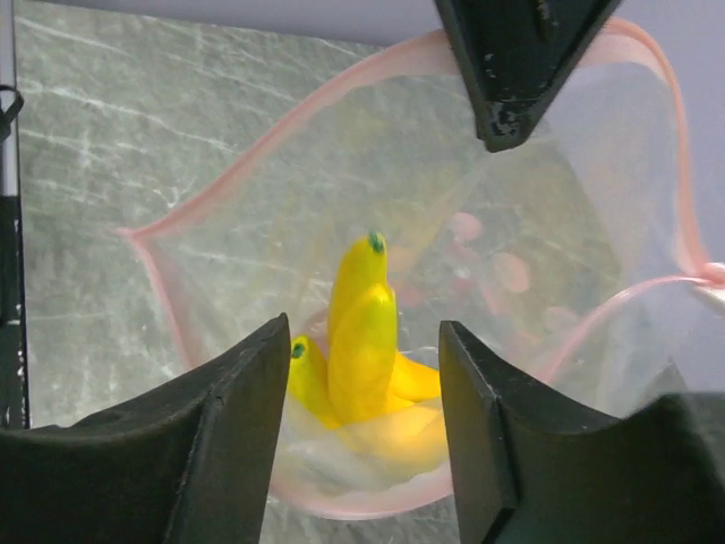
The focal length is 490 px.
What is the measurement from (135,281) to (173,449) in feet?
1.326

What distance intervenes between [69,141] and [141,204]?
0.297 ft

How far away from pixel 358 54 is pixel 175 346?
1.559 feet

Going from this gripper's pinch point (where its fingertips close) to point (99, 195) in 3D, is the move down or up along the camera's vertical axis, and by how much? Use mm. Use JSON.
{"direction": "up", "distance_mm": 88}

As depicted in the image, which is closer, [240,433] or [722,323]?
[240,433]

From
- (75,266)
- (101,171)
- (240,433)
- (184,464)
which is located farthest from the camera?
(101,171)

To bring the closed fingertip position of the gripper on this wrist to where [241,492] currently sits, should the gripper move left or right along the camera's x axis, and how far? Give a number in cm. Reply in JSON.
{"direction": "left", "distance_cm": 2.4}

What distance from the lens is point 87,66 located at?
0.514 meters

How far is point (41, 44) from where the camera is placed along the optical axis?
1.659 ft

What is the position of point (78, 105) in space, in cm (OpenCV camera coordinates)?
(-27.7, -16.2, 48.9)

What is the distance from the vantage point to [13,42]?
0.496m

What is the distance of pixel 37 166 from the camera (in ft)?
1.468

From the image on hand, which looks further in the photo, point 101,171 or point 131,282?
point 101,171

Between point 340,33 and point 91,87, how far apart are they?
1.117 feet

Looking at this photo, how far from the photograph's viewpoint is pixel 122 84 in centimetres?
52.0

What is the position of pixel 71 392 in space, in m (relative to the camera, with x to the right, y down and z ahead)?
(-0.218, 0.090, 0.376)

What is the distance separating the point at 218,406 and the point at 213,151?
48.1 cm

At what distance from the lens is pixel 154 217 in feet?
1.525

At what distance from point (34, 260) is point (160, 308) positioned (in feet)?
0.343

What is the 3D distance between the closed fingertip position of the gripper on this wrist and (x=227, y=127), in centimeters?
45.6

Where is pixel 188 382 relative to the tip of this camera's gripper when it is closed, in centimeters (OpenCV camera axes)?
(-3.5, 0.3, -5.3)

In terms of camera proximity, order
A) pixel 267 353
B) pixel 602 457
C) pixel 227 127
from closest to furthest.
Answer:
1. pixel 602 457
2. pixel 267 353
3. pixel 227 127

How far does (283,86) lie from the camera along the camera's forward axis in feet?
1.973

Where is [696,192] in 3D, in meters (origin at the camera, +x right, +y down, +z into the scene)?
(0.423, -0.101, 0.599)

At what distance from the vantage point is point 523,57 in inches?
5.07

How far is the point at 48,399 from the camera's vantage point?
369 mm

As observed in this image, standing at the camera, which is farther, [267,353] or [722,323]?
[722,323]
